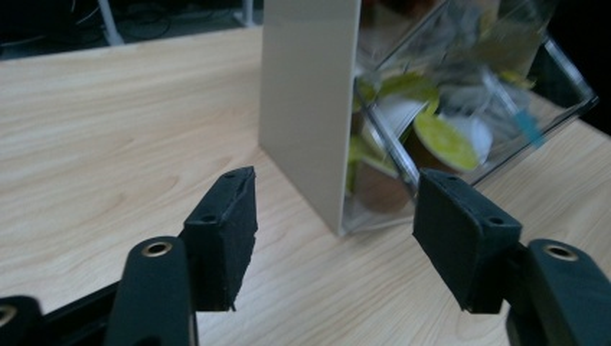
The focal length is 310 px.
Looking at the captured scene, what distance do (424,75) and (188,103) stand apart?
238 millimetres

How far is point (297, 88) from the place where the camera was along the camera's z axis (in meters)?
0.219

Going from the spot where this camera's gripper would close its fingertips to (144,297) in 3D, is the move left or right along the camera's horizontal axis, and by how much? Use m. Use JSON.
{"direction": "left", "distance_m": 0.037}

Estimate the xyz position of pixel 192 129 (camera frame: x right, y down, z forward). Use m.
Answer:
(-0.112, -0.044, 0.307)

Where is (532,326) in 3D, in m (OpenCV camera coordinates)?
(0.045, 0.031, 0.062)

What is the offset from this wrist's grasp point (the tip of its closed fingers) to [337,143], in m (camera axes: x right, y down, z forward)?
(0.011, -0.027, 0.090)

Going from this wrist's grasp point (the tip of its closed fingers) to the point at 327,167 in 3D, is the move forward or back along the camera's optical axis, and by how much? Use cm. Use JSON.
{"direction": "forward", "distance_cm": 11.1}

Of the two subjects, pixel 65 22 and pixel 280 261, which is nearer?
pixel 280 261

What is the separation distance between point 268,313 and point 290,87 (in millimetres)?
156

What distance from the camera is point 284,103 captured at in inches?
9.46

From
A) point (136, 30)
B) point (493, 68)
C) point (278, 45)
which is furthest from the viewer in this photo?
point (136, 30)

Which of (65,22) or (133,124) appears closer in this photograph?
(133,124)

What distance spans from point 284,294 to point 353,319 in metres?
0.050

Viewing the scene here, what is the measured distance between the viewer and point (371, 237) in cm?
25.6

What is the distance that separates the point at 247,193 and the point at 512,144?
0.236m

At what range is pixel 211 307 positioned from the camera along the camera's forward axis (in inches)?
2.94

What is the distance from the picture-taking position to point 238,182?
0.292 ft

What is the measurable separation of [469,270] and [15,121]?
0.366 metres

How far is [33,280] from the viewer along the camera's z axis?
0.639 feet

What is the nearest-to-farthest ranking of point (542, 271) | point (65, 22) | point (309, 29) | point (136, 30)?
point (542, 271) → point (309, 29) → point (65, 22) → point (136, 30)

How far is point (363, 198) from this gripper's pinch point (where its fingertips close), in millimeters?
122

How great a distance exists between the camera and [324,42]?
0.585 feet

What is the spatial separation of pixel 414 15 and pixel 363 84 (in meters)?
0.045

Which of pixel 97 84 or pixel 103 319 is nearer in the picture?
pixel 103 319

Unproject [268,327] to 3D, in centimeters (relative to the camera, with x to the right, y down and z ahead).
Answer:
(-2.4, 9.9, 19.9)

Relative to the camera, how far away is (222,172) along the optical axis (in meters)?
0.278

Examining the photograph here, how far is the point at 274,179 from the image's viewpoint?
28.2cm
